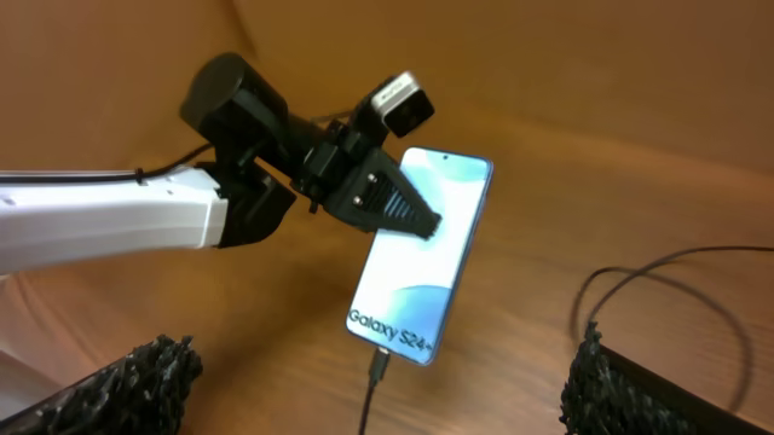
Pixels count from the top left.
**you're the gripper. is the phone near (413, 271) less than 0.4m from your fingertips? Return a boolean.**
True

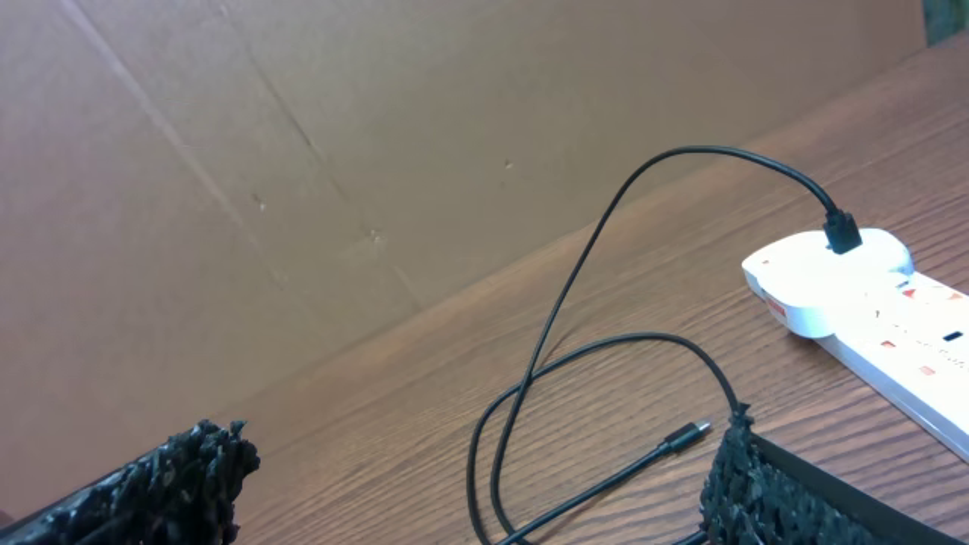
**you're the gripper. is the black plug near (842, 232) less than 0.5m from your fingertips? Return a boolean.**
True

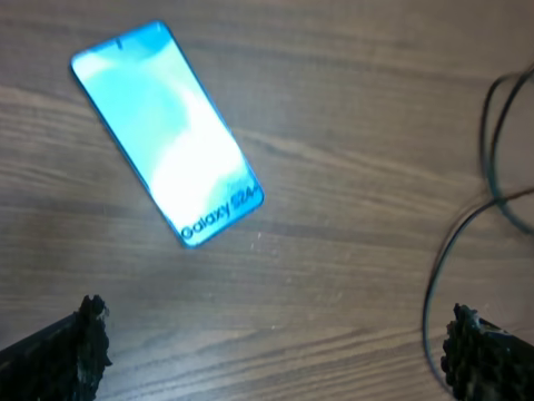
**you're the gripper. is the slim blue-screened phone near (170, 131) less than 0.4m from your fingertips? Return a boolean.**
True

